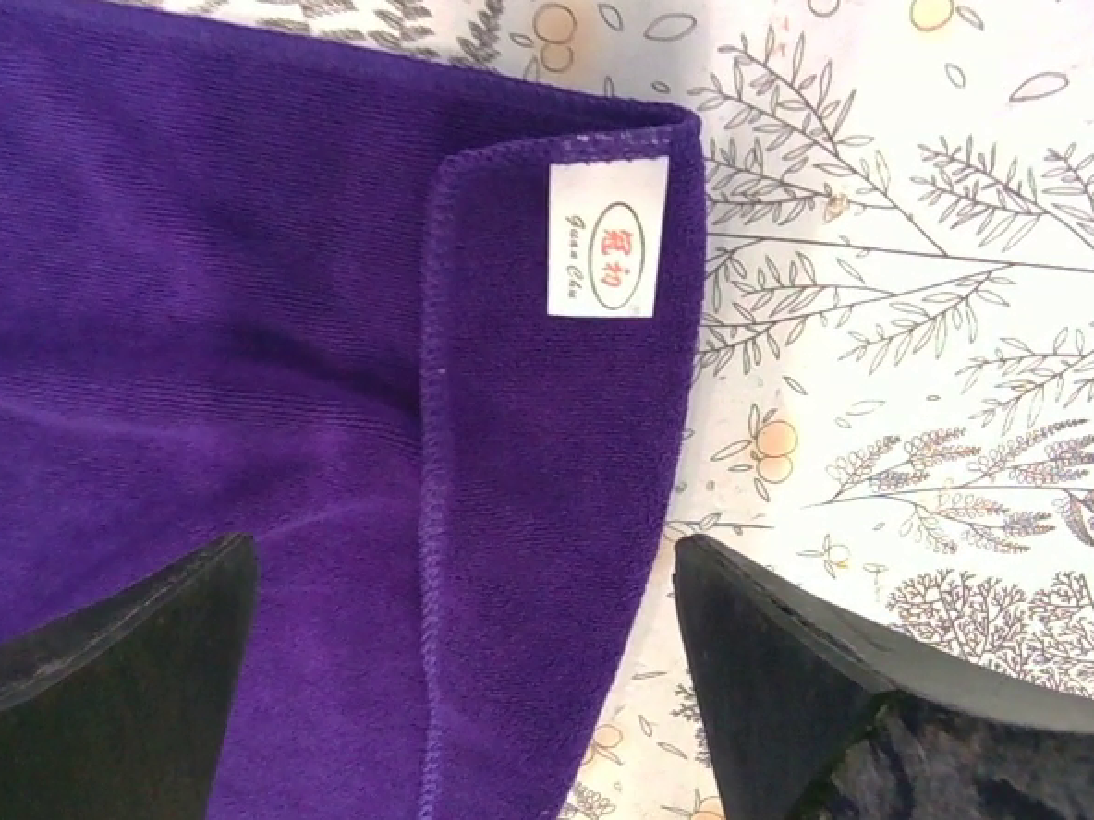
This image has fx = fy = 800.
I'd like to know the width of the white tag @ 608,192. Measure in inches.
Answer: 0.9
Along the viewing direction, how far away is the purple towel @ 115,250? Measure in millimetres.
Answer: 190
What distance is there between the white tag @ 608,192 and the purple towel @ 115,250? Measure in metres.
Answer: 0.116
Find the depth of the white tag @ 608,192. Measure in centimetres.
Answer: 16.4
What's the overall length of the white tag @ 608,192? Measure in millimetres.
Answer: 34
